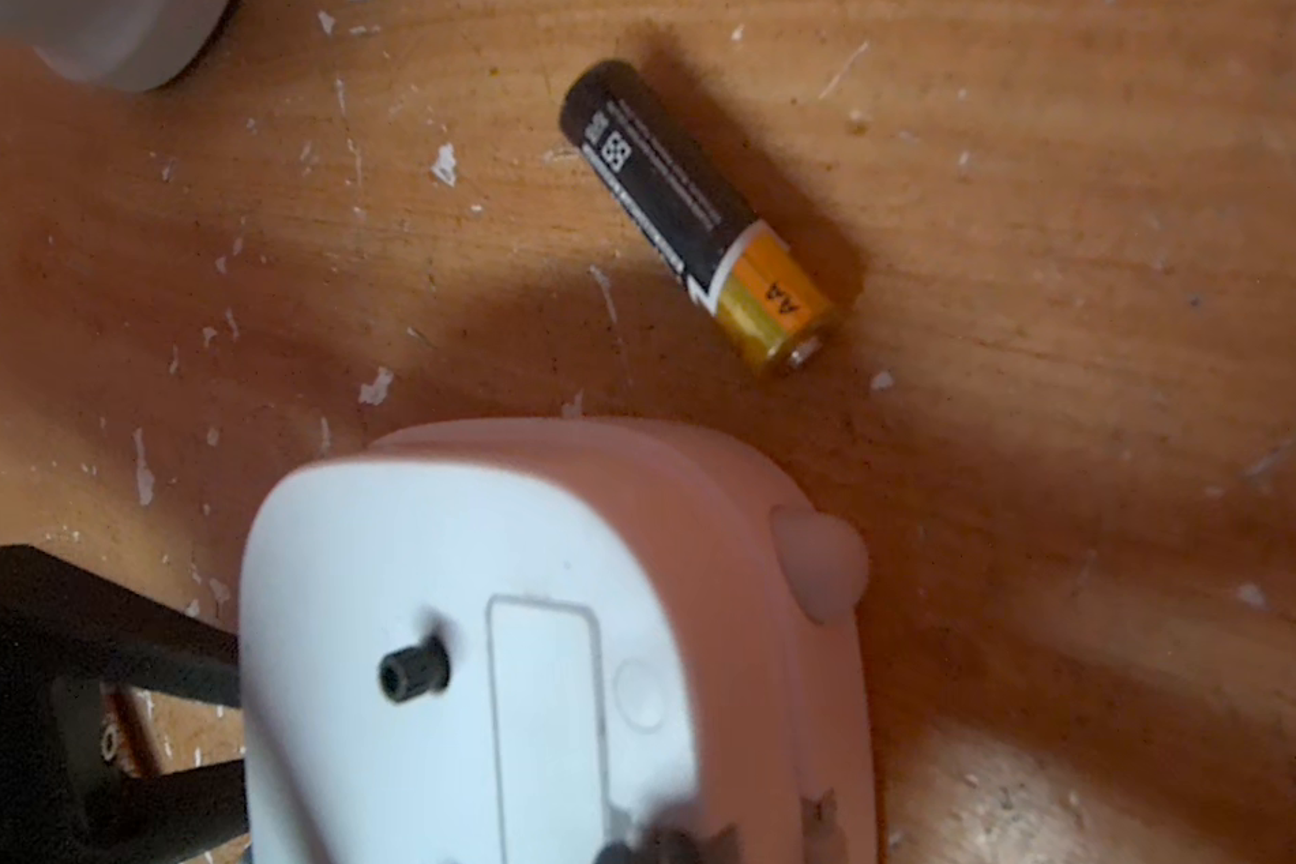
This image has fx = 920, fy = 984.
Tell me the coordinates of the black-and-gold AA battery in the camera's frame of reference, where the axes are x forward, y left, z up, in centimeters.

(11.6, -1.1, 1.2)

